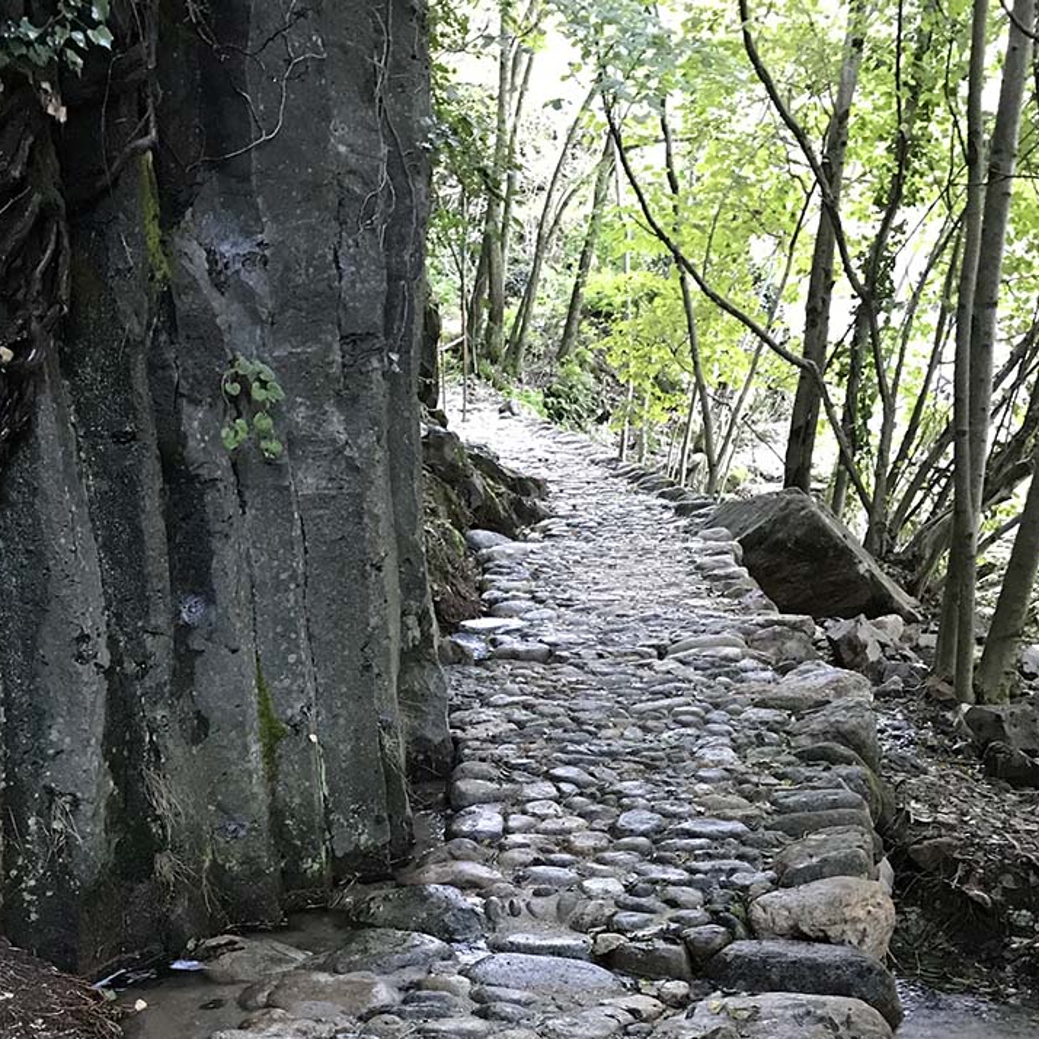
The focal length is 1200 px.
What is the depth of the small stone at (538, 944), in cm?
384.4
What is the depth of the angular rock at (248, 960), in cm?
370.9
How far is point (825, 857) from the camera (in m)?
4.191
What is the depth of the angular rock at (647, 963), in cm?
373.8
